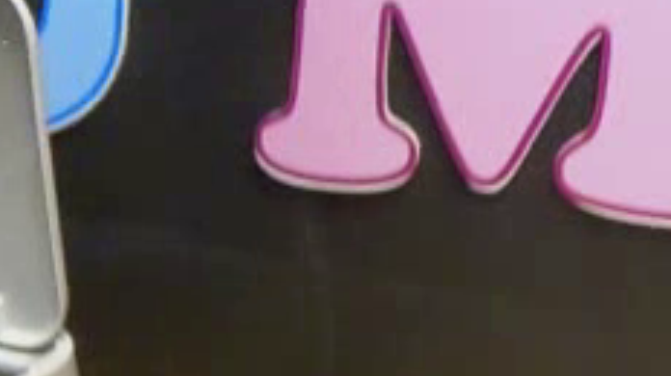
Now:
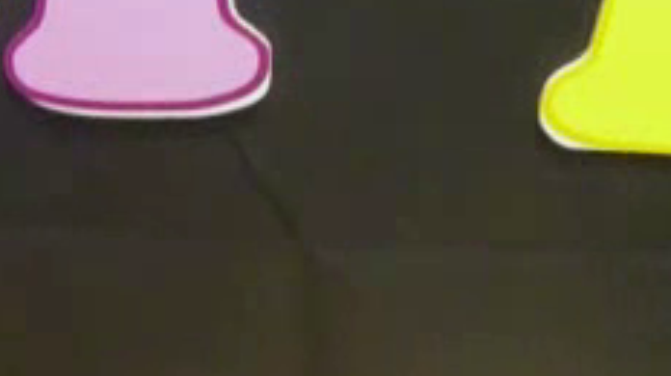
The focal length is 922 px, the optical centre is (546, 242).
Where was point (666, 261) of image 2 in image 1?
out of view
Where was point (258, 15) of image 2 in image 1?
out of view
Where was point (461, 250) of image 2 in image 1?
out of view
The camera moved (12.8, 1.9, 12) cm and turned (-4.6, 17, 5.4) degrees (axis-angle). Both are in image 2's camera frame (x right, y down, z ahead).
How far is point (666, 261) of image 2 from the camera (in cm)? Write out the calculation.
Match in image 1: out of view, so can't triangulate
Estimated depth ≈ 62.3 cm
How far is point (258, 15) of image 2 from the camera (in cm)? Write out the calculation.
Match in image 1: out of view, so can't triangulate
Estimated depth ≈ 48.1 cm
